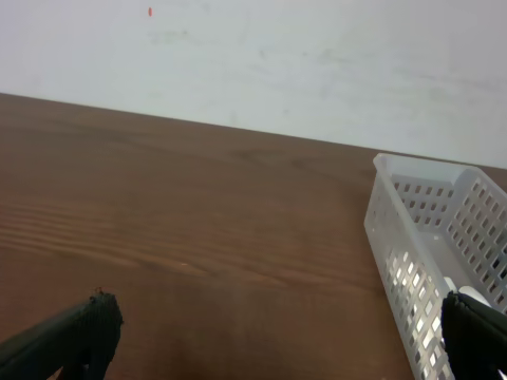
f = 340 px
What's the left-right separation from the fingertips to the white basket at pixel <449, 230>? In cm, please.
21 right
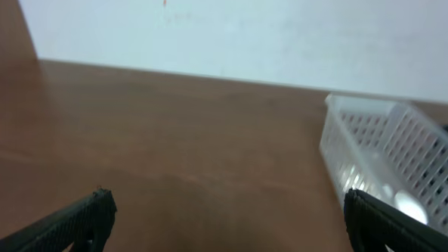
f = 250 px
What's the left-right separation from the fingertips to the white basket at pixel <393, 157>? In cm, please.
26 right
